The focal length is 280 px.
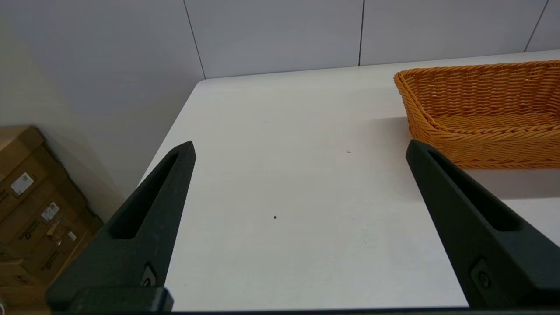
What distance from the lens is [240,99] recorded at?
62.5cm

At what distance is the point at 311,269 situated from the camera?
0.310 metres

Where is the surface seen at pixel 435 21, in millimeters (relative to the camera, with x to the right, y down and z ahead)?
(351, -326, 649)

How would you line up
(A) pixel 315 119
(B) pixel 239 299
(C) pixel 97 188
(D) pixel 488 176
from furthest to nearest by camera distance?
(C) pixel 97 188
(A) pixel 315 119
(D) pixel 488 176
(B) pixel 239 299

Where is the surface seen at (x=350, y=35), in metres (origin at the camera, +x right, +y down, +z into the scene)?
(0.157, -0.298, 0.666)

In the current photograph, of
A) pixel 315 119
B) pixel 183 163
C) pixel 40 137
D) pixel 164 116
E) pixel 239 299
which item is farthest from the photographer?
pixel 40 137

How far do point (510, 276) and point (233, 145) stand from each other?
0.456m

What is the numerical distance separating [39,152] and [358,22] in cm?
104.5

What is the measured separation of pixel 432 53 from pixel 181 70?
635mm

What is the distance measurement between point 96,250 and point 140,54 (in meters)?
0.755

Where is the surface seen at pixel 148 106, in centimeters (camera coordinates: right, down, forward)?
(-38.1, -15.5, 79.2)

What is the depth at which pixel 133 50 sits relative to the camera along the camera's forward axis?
27.11 inches

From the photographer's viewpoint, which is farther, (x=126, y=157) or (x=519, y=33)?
(x=126, y=157)

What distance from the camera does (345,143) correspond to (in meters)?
0.474

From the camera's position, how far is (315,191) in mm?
397

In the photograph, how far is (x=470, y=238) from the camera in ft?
0.268

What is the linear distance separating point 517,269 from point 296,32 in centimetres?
68.1

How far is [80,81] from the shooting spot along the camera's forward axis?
0.744 m

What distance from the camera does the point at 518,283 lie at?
64 mm

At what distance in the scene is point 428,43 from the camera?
684mm

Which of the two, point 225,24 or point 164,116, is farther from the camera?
point 164,116

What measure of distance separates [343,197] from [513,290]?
32.0cm

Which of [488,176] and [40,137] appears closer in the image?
[488,176]
